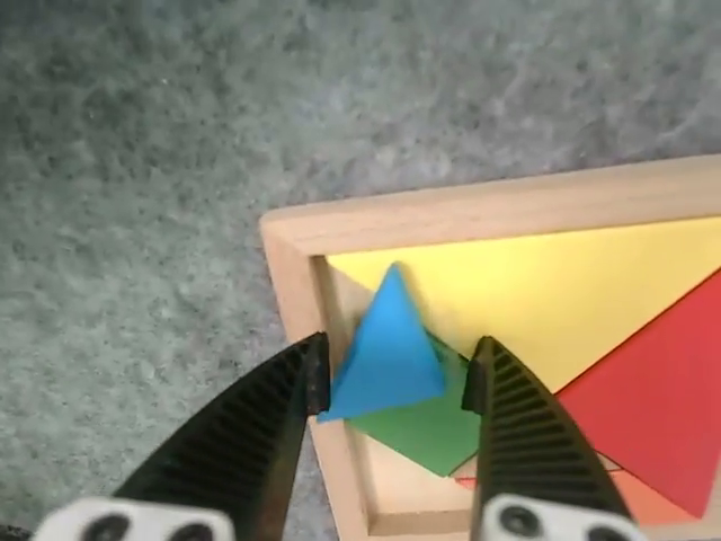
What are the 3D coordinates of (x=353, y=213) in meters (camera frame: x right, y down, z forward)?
(-0.004, -0.013, 0.111)

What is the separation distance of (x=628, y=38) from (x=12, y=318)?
0.540 ft

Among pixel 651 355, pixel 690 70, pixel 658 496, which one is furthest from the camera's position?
pixel 658 496

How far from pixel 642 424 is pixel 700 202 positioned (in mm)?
62

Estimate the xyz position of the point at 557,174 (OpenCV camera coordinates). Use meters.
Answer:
(0.041, -0.022, 0.113)

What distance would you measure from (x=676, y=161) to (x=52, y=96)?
136mm

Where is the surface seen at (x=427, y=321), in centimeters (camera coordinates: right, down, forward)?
(1.3, 1.2, 12.3)

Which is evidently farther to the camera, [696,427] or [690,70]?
[696,427]

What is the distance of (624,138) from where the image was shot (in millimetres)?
110

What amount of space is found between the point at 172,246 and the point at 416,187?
0.062m

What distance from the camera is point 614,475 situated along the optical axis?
0.146 meters

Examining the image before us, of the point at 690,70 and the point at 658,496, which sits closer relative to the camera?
the point at 690,70

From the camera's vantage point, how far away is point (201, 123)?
0.368 ft

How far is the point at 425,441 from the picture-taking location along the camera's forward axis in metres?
0.141

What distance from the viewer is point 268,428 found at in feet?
0.310

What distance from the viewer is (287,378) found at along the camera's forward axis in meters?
0.108

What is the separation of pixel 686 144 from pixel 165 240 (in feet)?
0.400

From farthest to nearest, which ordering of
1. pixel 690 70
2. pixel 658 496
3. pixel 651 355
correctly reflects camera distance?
pixel 658 496 > pixel 651 355 > pixel 690 70

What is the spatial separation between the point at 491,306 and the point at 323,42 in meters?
0.069

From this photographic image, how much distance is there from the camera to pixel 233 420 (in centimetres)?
9.5

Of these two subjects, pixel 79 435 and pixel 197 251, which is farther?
pixel 79 435

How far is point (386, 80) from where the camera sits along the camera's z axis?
0.107 meters

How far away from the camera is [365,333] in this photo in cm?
12.1
